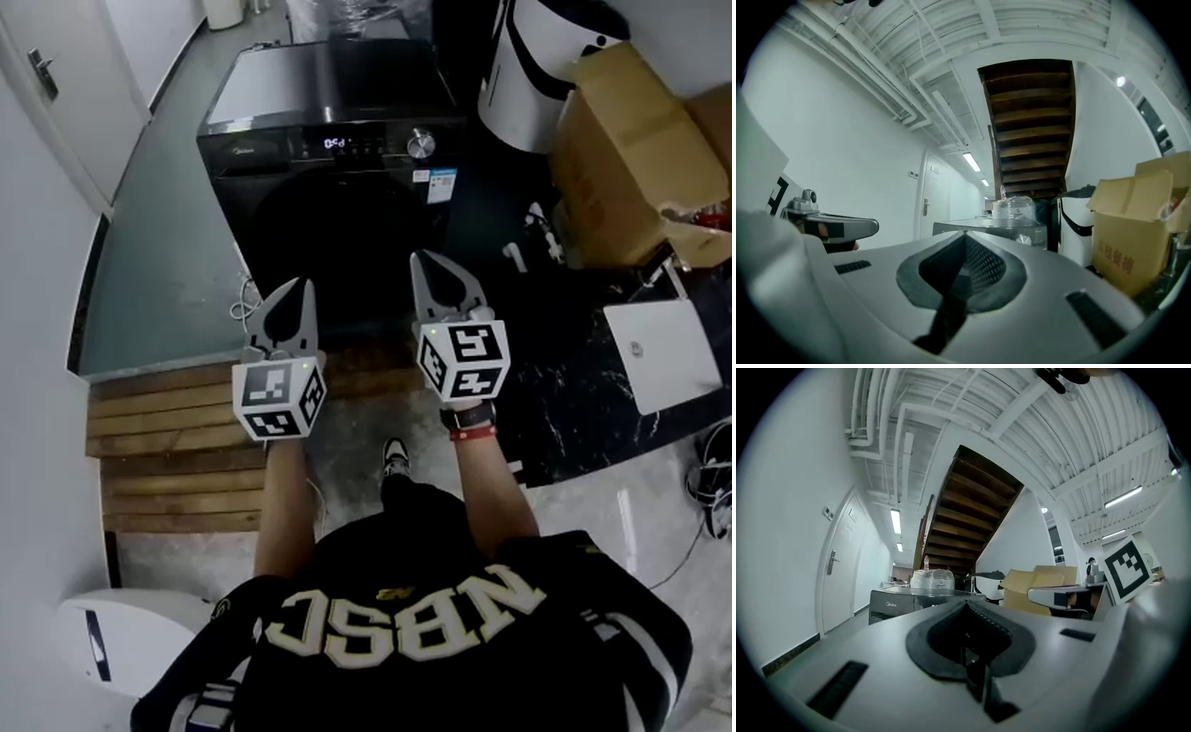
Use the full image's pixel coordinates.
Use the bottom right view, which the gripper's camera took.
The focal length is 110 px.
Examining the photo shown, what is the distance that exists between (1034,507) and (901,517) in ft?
9.56

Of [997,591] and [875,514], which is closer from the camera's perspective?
[997,591]

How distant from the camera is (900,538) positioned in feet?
12.02

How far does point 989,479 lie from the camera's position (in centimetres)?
143.5

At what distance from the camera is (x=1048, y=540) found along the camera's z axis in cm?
125.1

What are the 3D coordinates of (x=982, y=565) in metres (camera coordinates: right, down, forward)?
(0.411, 0.373, 2.384)

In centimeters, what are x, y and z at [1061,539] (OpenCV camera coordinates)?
(193.2, -18.1, 168.2)

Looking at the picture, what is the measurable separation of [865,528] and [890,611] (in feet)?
7.57

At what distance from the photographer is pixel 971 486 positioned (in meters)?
1.43

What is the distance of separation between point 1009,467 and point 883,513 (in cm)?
286.7

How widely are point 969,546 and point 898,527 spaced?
1.95 meters

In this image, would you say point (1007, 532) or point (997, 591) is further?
point (1007, 532)

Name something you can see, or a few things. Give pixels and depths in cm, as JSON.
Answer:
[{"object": "dark wooden staircase", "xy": [977, 510], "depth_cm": 169.4}]

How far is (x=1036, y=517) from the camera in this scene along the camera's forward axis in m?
1.45

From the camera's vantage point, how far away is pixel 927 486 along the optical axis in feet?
5.07

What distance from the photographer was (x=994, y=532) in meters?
2.06

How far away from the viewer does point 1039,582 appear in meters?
0.77

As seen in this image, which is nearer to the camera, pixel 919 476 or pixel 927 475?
pixel 927 475
